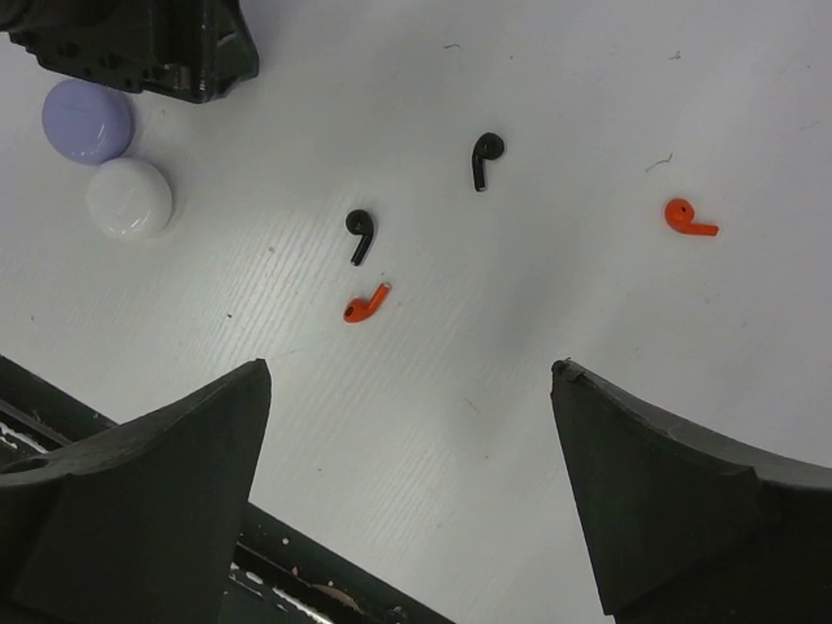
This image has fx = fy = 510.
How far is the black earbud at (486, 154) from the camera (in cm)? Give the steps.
Real span: about 2.6 cm
Edge pixels: (474, 178), (496, 135)
Span in pixels = sqrt((496 - 474)^2 + (178 - 135)^2) = 48 px
Distance from the camera = focal length * real span / span in pixels = 510 * 2.6 / 48 = 27.6 cm
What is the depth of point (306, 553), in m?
0.329
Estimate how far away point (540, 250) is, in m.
0.297
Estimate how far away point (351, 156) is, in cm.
29.9
